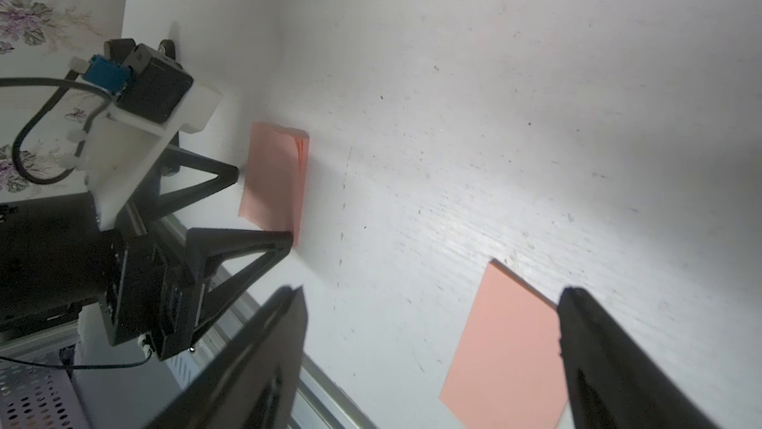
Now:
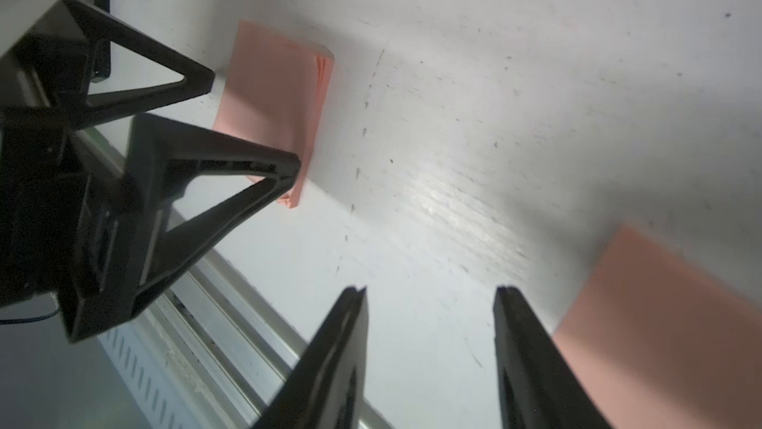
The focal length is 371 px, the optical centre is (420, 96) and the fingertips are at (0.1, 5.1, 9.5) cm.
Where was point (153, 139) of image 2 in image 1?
[198, 246]
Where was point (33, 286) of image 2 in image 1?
[140, 330]
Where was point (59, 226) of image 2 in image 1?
[152, 295]
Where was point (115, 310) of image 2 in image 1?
[182, 342]
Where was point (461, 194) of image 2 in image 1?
[403, 247]
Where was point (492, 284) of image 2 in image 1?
[425, 310]
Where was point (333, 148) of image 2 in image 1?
[321, 216]
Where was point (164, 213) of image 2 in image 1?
[206, 285]
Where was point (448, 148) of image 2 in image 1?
[393, 215]
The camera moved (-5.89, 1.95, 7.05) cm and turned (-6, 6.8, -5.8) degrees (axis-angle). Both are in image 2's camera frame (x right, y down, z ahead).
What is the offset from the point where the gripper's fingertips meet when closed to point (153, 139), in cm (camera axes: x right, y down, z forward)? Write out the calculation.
Same point in image 1: (198, 246)
Lens distortion: small, but non-square pixels can throw off triangulation
Estimated depth ≈ 11.0 cm
Right of the camera = (x - centre x) · depth / focal length = (153 - 420) · 11.0 / 371 = -7.9 cm
Down from the camera = (y - centre y) · depth / focal length = (139 - 96) · 11.0 / 371 = 1.3 cm
Offset = (right, down, depth) - fingertips = (-7.9, 1.3, 11.0) - (0.1, 5.1, 9.5) = (-8.0, -3.8, 1.5) cm
Between the fingers? no
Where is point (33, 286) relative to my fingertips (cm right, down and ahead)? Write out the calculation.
Same point in image 1: (140, 330)
Lens distortion: small
With the camera's turn undone = (140, 330) rotated by (6, -6.8, 5.8) degrees = (61, 268)
Shift in x = 61 - 33 = 28 px
Pixels from centre = 61 - 420 = -359 px
Depth = (focal length · move right - pixels from centre · move ahead) / shift = (371 · (-5.89) - (-359) · 7.05) / 28 = (-2185.19 - (-2530.95)) / 28 = 345.76 / 28 = 12.3 cm
Right of the camera ≈ -12.9 cm
Down from the camera ≈ 5.9 cm
Offset = (right, down, depth) - fingertips = (-12.9, 5.9, 12.3) - (0.1, 5.1, 9.5) = (-13.0, 0.8, 2.8) cm
Between the fingers? no
